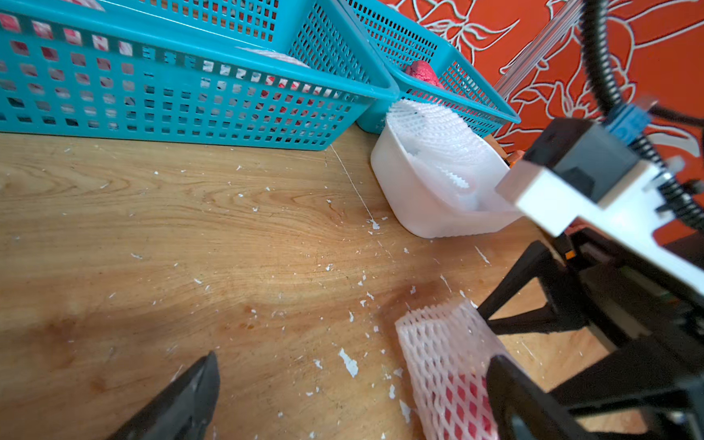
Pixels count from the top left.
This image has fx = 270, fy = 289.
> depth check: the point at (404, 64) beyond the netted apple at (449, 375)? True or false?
True.
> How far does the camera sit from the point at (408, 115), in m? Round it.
0.29
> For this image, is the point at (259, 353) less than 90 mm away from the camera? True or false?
False.
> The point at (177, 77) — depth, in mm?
180
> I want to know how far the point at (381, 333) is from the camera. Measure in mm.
231
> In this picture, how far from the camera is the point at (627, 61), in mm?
579
